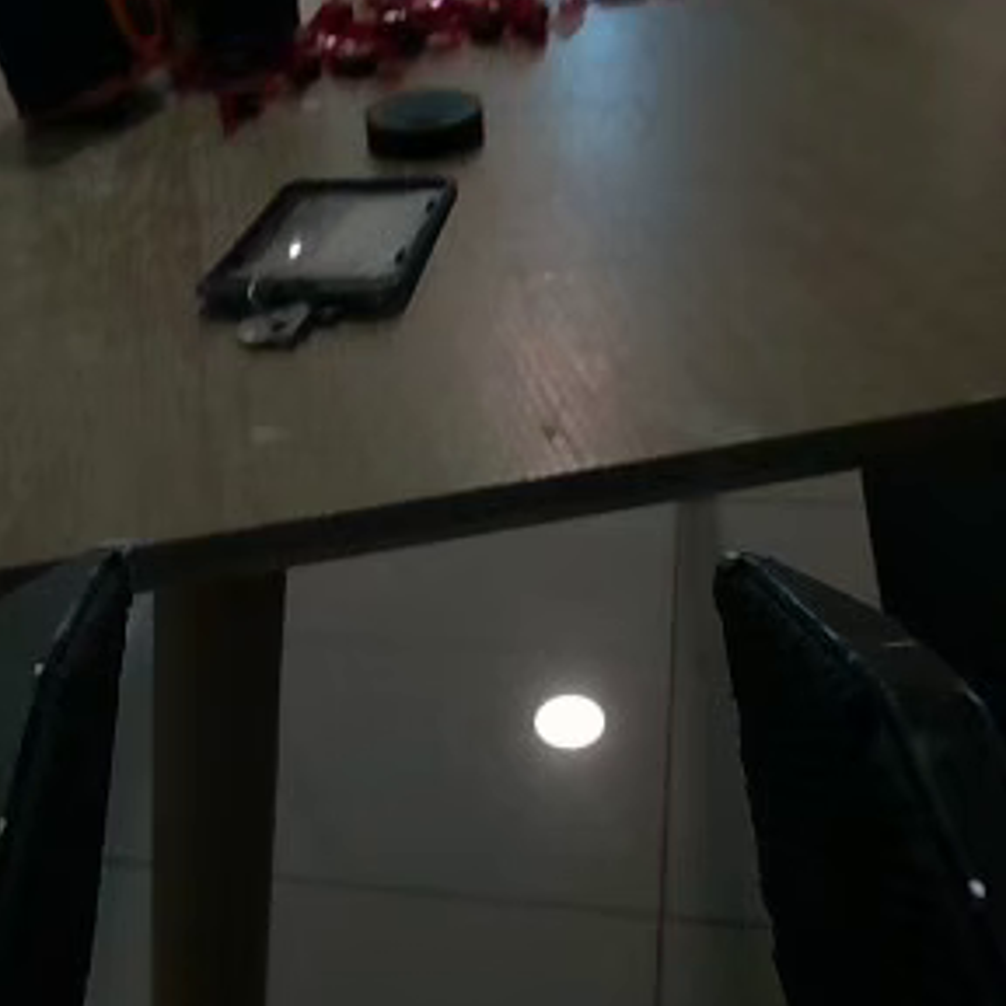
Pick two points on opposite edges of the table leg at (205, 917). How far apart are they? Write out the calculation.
Physical span: about 4.7 cm
Edge pixels: (155, 915), (267, 920)
Apparent span = sqrt((267 - 155)^2 + (920 - 915)^2) = 112 px
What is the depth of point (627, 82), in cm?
59.4
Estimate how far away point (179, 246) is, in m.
0.51
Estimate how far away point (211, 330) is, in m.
0.44
